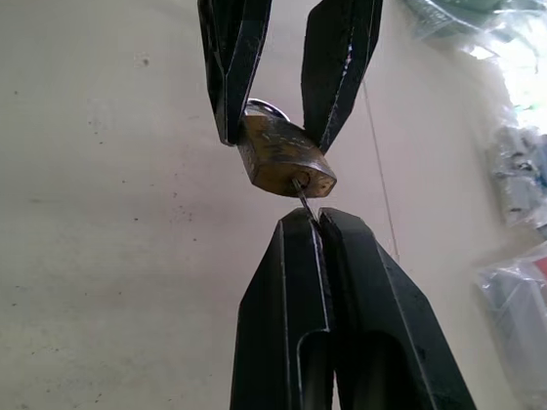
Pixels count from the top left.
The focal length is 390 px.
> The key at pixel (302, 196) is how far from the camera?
approximately 99 mm
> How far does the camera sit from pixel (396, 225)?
approximately 303 mm
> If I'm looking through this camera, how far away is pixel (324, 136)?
approximately 113 mm
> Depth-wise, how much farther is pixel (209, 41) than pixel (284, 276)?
approximately 34 mm
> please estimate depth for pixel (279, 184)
approximately 100 mm
